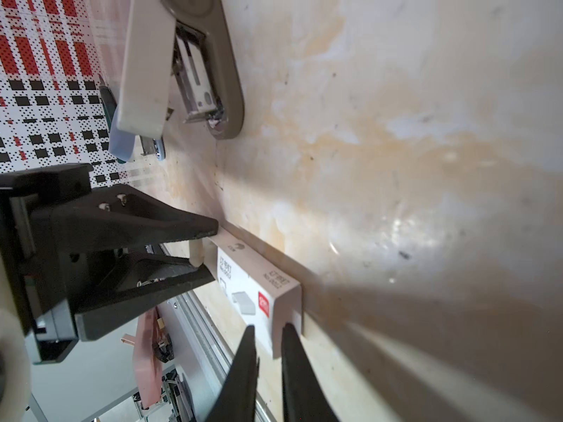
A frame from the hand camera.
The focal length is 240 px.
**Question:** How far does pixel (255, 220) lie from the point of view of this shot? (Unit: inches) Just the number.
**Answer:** 4.8

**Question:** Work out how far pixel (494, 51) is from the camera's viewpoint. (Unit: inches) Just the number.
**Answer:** 1.7

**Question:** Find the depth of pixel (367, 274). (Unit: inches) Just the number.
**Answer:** 3.0

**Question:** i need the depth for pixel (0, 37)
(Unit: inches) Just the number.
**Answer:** 17.9

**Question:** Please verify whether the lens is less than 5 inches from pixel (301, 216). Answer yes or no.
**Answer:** Yes.

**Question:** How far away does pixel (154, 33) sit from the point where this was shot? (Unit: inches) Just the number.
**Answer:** 3.3

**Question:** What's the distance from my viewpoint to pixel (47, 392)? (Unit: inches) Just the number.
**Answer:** 27.8

